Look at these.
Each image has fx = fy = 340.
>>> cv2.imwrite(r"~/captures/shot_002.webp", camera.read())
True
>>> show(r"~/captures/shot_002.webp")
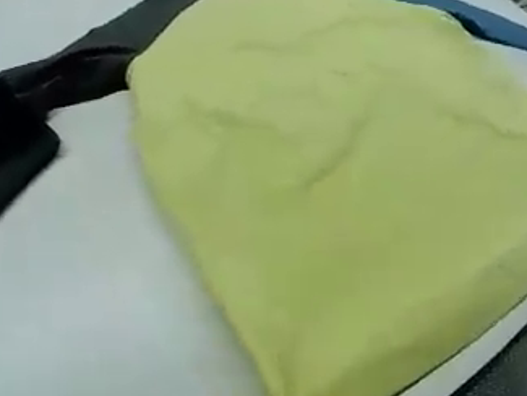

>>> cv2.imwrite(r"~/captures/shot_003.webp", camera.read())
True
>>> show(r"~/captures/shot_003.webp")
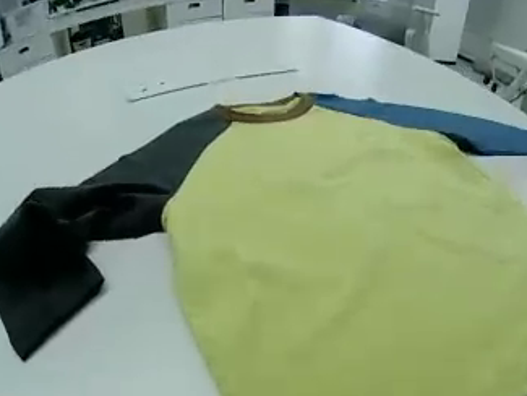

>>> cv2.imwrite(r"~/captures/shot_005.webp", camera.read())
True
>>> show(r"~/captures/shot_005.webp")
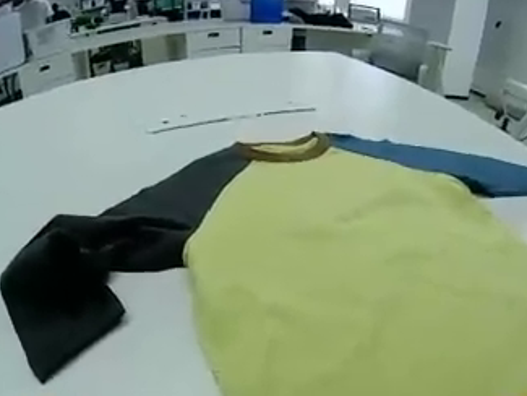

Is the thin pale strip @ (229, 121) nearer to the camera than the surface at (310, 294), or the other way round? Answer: The surface at (310, 294) is in front.
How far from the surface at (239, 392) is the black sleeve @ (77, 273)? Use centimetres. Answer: Somewhere around 15.7 centimetres.
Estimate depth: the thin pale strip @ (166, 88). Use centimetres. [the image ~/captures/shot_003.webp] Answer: Approximately 52.6 centimetres.
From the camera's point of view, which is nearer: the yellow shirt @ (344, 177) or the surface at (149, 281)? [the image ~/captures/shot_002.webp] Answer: The surface at (149, 281), by the look of it.
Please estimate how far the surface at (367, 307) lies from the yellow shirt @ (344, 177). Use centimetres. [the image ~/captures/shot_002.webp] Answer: Estimated: 7.1 centimetres.
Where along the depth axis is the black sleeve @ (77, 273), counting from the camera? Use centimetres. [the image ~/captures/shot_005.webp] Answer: Its depth is about 23.9 centimetres.
